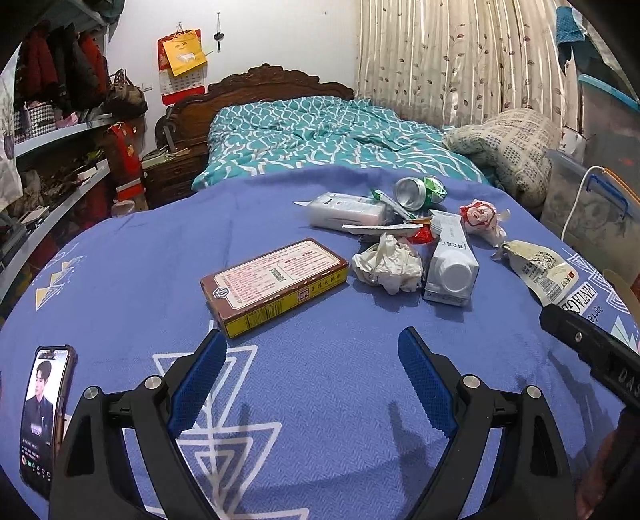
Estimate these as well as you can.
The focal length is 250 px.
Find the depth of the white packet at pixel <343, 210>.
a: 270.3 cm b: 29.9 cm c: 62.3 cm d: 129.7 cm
b: 29.9 cm

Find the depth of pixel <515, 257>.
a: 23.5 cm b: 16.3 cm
a: 23.5 cm

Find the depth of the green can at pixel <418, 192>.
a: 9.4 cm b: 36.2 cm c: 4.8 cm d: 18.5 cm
b: 36.2 cm

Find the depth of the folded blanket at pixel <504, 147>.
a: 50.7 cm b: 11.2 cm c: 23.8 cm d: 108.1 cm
a: 50.7 cm

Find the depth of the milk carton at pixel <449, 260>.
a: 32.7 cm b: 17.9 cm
b: 17.9 cm

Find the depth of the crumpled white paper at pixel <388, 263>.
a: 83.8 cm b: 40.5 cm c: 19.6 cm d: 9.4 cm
c: 19.6 cm

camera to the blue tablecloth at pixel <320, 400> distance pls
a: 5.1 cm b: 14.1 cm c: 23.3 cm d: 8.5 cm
b: 14.1 cm

